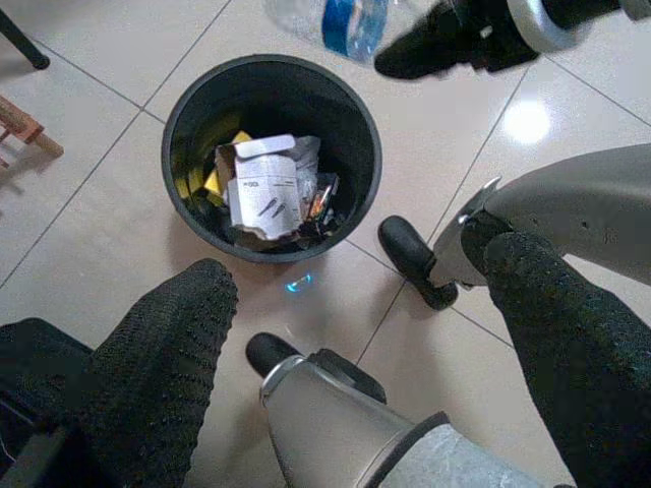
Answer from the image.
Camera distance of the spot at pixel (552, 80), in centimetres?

about 78.4 cm

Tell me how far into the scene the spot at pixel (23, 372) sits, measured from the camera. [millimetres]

about 476 mm

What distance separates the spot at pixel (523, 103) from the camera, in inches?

about 30.4 in

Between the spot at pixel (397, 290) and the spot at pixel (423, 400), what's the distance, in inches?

about 7.2 in

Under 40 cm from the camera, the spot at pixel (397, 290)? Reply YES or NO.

NO

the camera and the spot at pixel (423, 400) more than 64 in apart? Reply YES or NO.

NO

